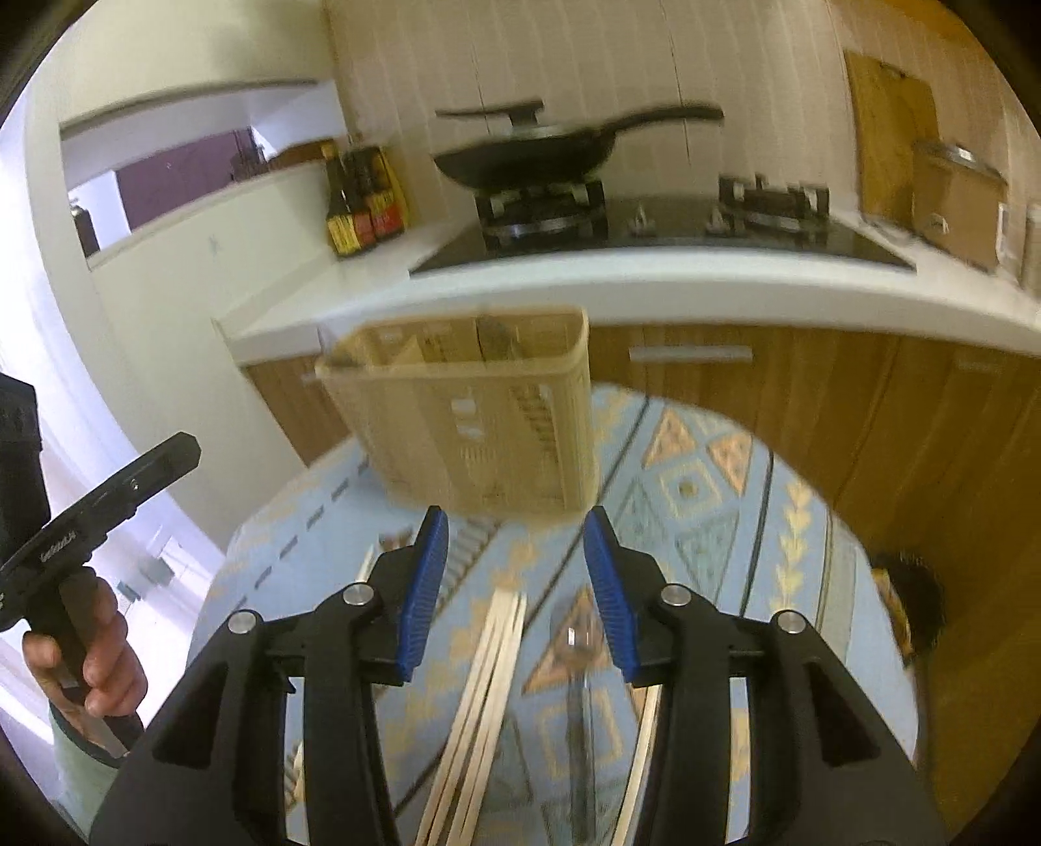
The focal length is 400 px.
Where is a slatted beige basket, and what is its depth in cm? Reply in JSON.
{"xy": [472, 415], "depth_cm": 24.4}
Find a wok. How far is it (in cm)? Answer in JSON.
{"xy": [537, 153], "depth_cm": 47.0}
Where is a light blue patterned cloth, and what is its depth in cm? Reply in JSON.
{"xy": [691, 492], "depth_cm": 29.8}
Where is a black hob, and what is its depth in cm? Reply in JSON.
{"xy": [670, 221], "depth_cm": 50.8}
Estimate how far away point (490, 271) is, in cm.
45.5
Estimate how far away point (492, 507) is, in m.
0.309
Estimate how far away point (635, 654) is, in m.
0.065
